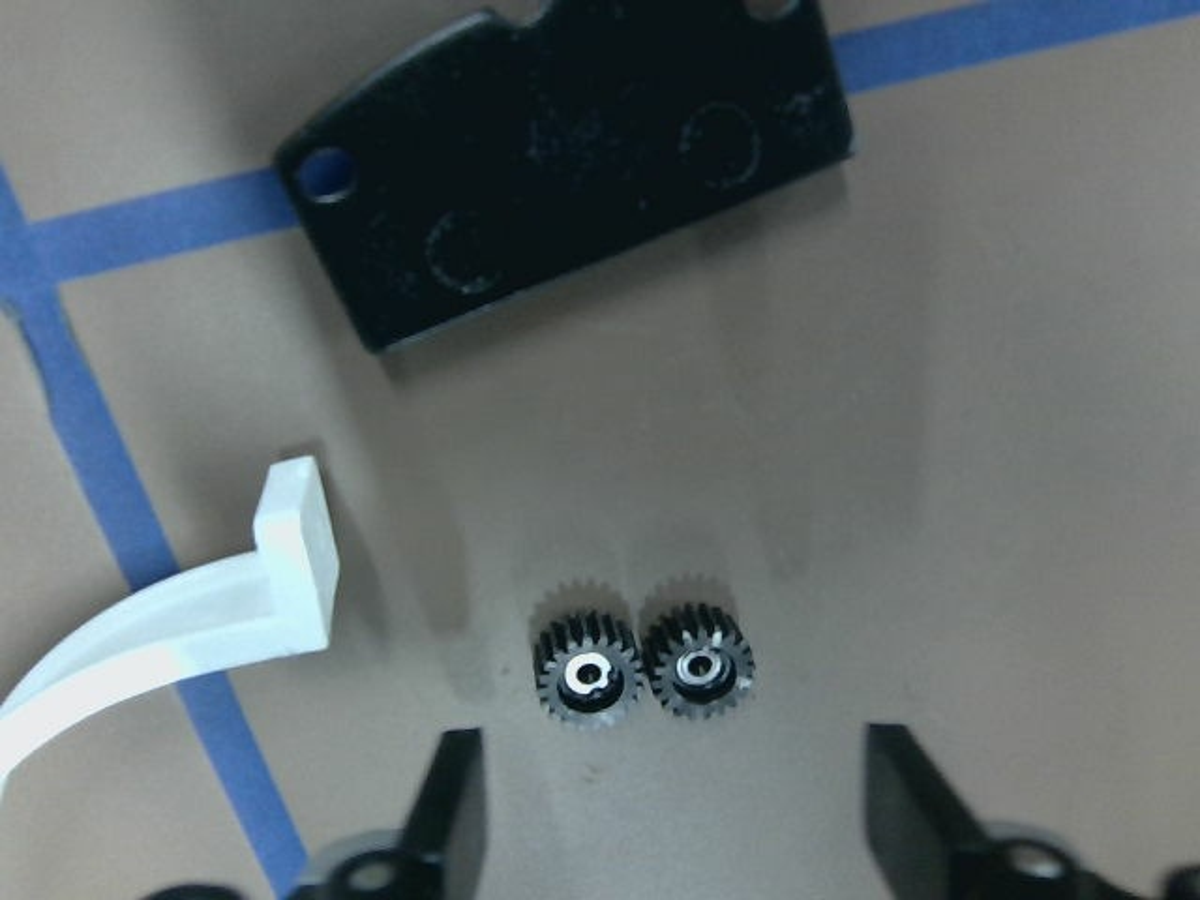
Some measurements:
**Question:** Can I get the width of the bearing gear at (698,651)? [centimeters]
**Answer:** 2.1 cm.

